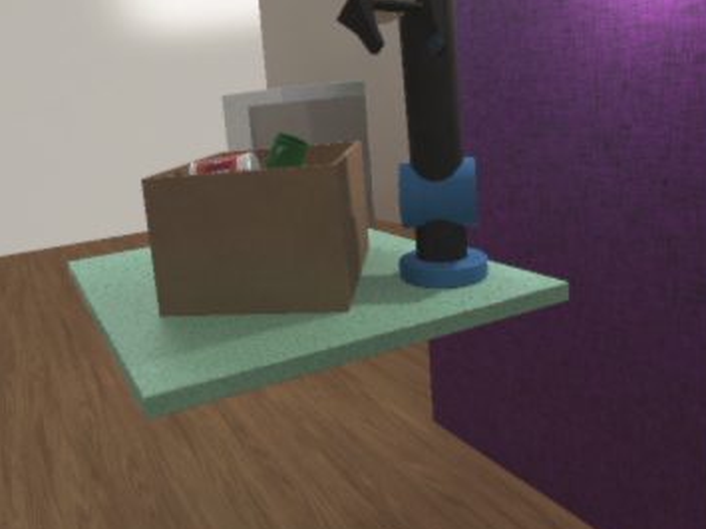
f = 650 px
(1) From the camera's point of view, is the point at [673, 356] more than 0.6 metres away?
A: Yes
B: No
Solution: A
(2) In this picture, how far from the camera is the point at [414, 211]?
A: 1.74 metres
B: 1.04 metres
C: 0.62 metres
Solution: B
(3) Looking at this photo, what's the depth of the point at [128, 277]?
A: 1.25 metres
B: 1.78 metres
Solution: A
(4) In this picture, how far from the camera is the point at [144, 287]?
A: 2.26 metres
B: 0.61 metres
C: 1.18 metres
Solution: C
